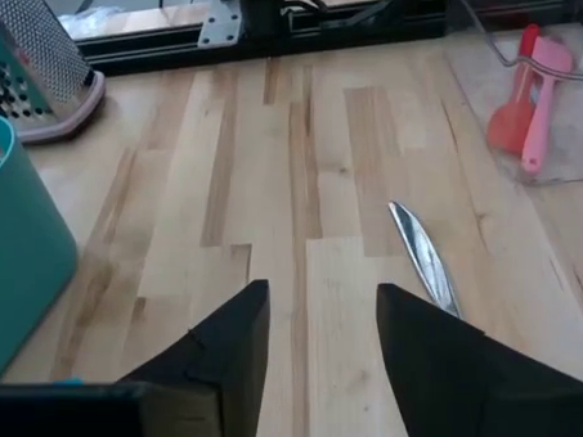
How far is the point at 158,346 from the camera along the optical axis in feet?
0.941

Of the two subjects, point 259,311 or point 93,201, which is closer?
point 259,311

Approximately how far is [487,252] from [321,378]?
152 mm

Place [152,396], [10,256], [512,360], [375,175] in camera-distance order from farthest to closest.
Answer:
[375,175] > [10,256] > [512,360] > [152,396]

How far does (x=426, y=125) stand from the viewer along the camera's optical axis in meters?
0.399

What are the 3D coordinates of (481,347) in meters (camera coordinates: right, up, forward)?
(0.032, -0.022, 0.070)

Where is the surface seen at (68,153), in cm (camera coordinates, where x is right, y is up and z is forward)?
(-23.7, 6.9, 43.8)

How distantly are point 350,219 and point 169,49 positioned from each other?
0.345m

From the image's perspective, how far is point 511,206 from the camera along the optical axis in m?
0.328

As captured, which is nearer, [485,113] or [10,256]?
[10,256]

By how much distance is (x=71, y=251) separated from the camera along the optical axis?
0.329 meters

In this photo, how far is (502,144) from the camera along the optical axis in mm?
367

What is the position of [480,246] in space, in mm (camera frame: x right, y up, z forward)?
(139, -20, 308)

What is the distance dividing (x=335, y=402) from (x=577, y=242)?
209 mm

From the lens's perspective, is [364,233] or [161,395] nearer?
[161,395]

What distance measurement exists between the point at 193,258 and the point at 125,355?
0.284 ft

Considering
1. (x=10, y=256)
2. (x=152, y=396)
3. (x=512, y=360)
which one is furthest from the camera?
(x=10, y=256)

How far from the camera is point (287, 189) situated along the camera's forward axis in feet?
1.206

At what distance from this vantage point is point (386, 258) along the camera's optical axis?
311mm

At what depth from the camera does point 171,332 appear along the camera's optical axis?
293 mm

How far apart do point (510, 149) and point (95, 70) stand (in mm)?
484

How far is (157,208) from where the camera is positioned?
0.371 metres

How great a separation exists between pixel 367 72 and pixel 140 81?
10.81 inches
